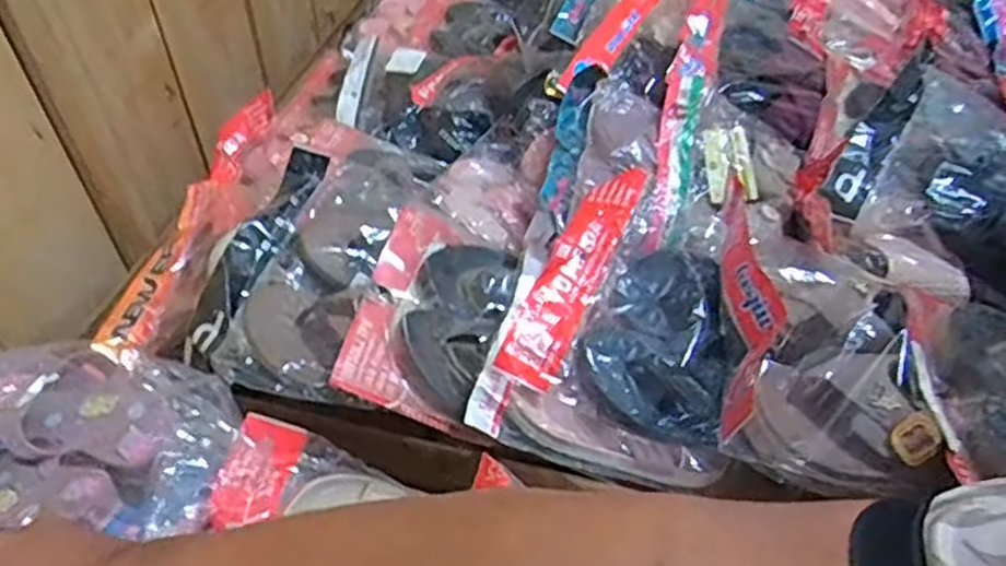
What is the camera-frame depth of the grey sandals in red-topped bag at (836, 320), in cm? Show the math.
Edges: (781, 212), (781, 482)
Physical size across the line of sight ~ 23.1 cm
Size in the image = 482 - 212 = 270 px
Focal length ~ 770 px
Depth = focal length * physical size / size in the image = 770 * 23.1 / 270 = 65.9 cm
